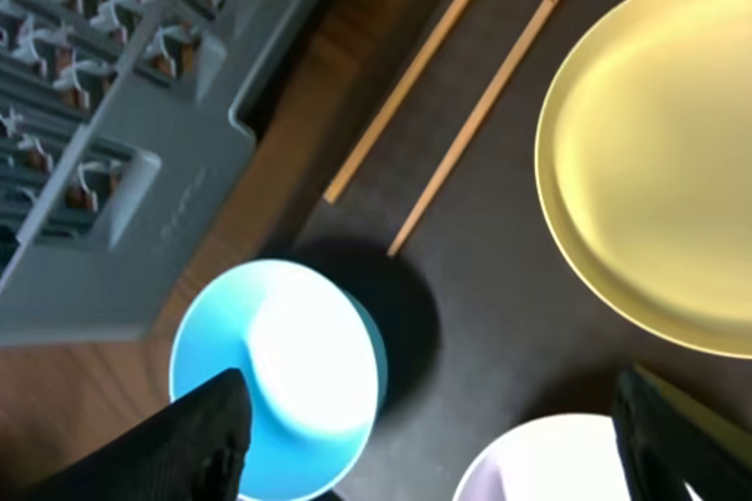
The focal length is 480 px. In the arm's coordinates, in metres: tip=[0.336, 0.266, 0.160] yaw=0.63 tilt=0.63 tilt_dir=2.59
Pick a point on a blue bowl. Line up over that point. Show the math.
Blue bowl: at (274, 324)
Where the gripper would land: (507, 346)
Gap right in the picture ≈ -0.136 m
Gap up in the picture ≈ 0.009 m
Picture right, in the arm's axes = (cos(yaw), sin(yaw)) = (cos(0.63), sin(0.63)) = (0.808, 0.589)
Picture up, in the arm's axes = (-sin(yaw), cos(yaw)) = (-0.589, 0.808)
Move = gap right * picture right + gap up * picture up = -0.136 * (0.808, 0.589) + 0.009 * (-0.589, 0.808) = (-0.115, -0.073) m
New position = tip + move = (0.336, 0.266) + (-0.115, -0.073) = (0.221, 0.193) m
Length of the move = sqrt((-0.115)^2 + (-0.073)^2) = 0.136 m
Lined up already (within 0.02 m)? 0.136 >= 0.02, so no
